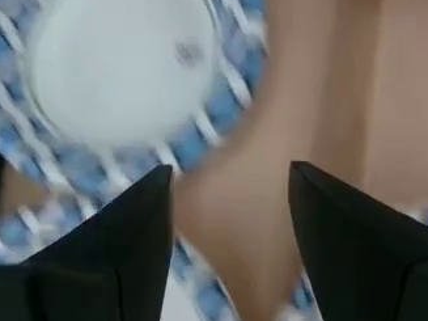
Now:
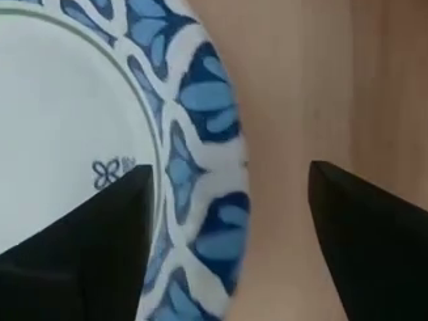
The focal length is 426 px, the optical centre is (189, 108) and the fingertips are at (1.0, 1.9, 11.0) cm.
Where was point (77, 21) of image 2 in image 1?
out of view
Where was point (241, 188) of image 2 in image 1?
[262, 44]
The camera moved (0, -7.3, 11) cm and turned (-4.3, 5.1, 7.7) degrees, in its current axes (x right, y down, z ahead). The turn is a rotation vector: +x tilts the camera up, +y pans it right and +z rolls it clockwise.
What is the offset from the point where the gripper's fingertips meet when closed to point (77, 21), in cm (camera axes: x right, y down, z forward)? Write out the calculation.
Same point in image 1: out of view, so can't triangulate
Estimated depth ≈ 15.0 cm
Right of the camera = (x - centre x) * depth / focal length = (77 - 189) * 15.0 / 426 = -3.9 cm
Down from the camera = (y - centre y) * depth / focal length = (21 - 108) * 15.0 / 426 = -3.1 cm
Offset = (right, down, depth) - fingertips = (-3.9, -3.1, 15.0) - (1.0, 1.9, 11.0) = (-4.9, -5.0, 4.0) cm
Would closing now pinch that exact spot? no
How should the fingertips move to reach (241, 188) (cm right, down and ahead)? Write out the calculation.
Same point in image 1: (262, 44)
Lens distortion: small
Corrected for the turn = (262, 44) rotated by (4.3, -5.1, -7.7) degrees = (213, 5)
Parallax in y = 5 - 188 = -183 px
Pixels from centre = 5 - 108 = -103 px
Depth = (focal length * move down - pixels from centre * move ahead) / parallax = (426 * (-7.3) - (-103) * 11) / (-183) = (-3109.8 - (-1133)) / (-183) = -1976.8 / (-183) = 10.8 cm
Right of the camera = (x - centre x) * depth / focal length = (241 - 189) * 10.8 / 426 = 1.3 cm
Down from the camera = (y - centre y) * depth / focal length = (188 - 108) * 10.8 / 426 = 2.0 cm
Offset = (right, down, depth) - fingertips = (1.3, 2.0, 10.8) - (1.0, 1.9, 11.0) = (0.3, 0.1, -0.2) cm
Would closing now pinch that exact spot? yes
